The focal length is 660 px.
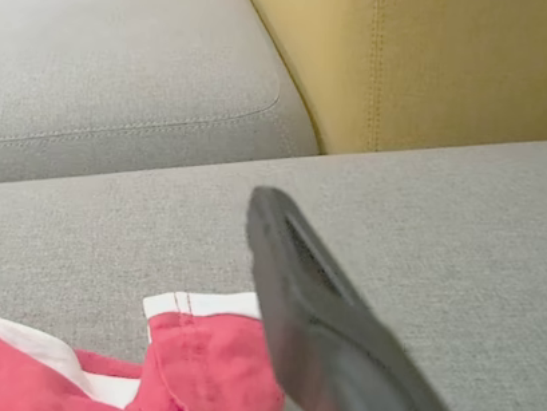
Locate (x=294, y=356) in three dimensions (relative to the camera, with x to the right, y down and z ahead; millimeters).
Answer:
(2, 19, 89)

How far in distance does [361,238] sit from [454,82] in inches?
10.79

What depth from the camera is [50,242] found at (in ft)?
1.25

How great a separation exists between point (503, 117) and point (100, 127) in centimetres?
36.3

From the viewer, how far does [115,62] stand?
28.50 inches

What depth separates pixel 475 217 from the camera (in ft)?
1.34

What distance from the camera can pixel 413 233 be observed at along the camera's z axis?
15.44 inches

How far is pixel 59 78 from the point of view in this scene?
27.36 inches

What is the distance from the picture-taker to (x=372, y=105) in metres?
0.64

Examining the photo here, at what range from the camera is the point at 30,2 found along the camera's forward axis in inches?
38.48

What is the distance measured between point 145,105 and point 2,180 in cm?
16.6

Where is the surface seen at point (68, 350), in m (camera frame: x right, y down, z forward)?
(-0.085, 0.062, 0.271)

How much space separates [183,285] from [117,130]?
340 mm

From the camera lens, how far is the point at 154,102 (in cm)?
66.4

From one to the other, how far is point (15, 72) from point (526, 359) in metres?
0.60

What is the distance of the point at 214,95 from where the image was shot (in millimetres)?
685

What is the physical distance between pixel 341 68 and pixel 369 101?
4.5 cm

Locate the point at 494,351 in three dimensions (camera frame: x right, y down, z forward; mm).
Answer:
(89, 61, 312)

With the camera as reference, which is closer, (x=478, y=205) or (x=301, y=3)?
(x=478, y=205)
